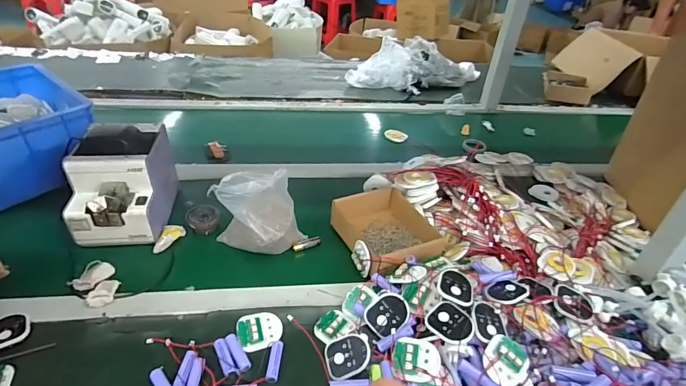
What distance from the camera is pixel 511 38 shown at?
103.5 centimetres

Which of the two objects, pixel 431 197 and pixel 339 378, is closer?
pixel 339 378

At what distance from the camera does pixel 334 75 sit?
4.303 feet

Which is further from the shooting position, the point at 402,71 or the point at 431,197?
the point at 402,71

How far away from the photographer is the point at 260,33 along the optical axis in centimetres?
230.8

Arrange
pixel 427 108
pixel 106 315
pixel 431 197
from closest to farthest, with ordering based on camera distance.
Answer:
pixel 106 315
pixel 431 197
pixel 427 108

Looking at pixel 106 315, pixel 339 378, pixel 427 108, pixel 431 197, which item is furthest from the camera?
pixel 427 108

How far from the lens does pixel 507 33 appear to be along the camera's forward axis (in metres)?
1.038

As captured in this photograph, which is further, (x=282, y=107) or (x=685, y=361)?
(x=282, y=107)

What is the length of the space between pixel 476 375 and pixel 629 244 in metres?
0.401

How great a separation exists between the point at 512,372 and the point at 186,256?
1.627 ft

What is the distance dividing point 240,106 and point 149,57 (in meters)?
0.517

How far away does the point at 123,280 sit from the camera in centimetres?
59.0

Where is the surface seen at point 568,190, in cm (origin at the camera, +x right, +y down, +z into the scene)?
(45.8, -0.5, 81.7)

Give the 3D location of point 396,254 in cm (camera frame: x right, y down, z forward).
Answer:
(8.2, 9.4, 60.9)

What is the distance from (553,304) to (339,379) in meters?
0.317

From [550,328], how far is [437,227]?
22.2cm

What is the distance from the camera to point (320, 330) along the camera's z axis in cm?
53.8

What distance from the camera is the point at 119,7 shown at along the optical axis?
1788 mm

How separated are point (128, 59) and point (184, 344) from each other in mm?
1170

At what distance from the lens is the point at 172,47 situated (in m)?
1.906

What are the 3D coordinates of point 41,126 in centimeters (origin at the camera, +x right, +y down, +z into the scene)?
(-51.7, -11.4, 68.9)

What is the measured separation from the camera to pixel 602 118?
121.8 cm
